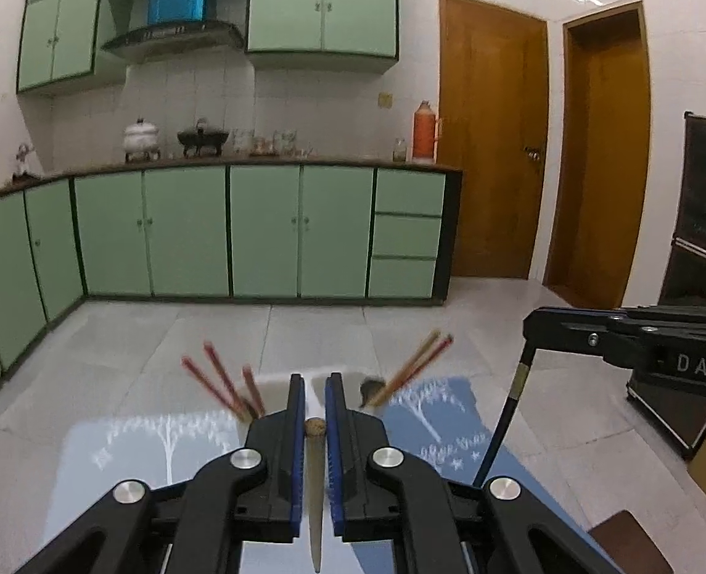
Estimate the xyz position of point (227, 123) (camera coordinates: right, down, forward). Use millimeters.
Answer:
(-761, -1021, 2096)

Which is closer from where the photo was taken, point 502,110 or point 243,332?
point 243,332

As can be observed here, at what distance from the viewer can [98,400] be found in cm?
111.1

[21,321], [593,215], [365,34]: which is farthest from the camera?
[593,215]

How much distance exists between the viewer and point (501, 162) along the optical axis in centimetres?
240.6

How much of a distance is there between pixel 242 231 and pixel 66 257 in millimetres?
1017

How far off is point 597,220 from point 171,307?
276.2 centimetres

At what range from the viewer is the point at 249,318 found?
1845 mm

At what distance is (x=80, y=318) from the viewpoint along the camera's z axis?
1641 millimetres

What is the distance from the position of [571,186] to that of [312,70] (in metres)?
1.947

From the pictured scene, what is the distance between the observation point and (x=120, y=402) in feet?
3.713

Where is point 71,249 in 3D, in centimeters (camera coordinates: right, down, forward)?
(-154.6, -21.0, 165.9)

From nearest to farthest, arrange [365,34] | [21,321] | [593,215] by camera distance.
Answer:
[21,321] < [365,34] < [593,215]

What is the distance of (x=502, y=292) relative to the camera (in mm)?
2463

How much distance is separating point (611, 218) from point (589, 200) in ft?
0.935

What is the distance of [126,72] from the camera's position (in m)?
1.847

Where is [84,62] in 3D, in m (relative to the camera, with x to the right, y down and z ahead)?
(-1.461, -1.277, 1.436)

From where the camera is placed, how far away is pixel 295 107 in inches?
83.48

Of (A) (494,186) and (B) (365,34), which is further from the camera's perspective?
(A) (494,186)

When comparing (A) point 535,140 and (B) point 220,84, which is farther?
(A) point 535,140

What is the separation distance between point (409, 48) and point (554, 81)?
1.120 metres

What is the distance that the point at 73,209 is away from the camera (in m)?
1.643

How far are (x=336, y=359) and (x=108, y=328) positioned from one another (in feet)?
3.791
